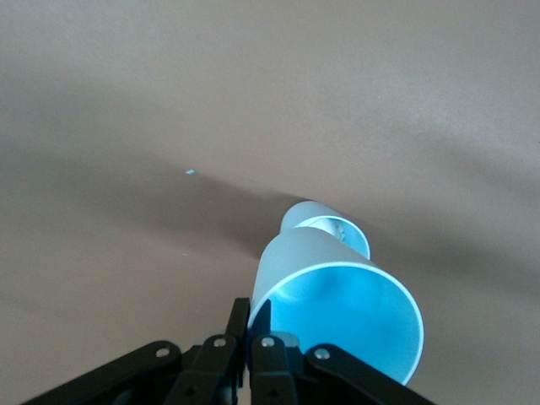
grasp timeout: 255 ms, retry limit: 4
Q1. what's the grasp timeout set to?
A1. the grasp timeout is set to 255 ms.

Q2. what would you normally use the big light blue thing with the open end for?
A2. it's normally used for holding a drink.

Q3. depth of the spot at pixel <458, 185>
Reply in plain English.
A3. From the lens, the spot at pixel <458, 185> is about 34 cm away.

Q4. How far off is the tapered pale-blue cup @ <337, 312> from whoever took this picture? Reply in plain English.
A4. The camera depth at the tapered pale-blue cup @ <337, 312> is 20 cm.

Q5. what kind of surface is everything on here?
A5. it's a plain, smooth greyish-beige surface with some soft shadows on it.

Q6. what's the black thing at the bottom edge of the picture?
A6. it's a black robot-style gripper with jointed fingers and silver screws.

